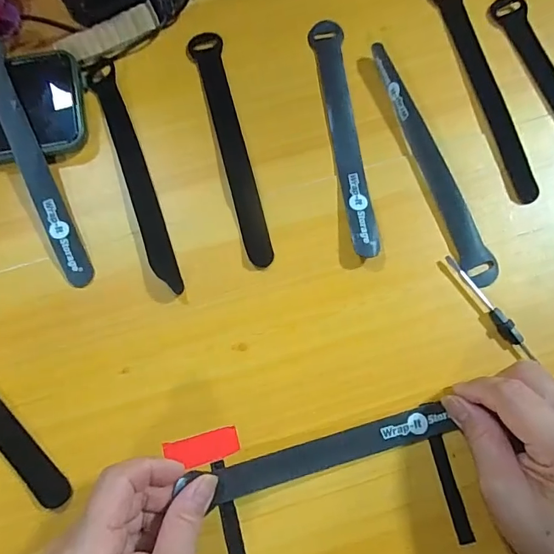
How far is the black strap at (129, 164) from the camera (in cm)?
31.8
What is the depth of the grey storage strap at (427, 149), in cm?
31.3
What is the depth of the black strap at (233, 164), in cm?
32.3
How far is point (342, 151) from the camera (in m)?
0.317
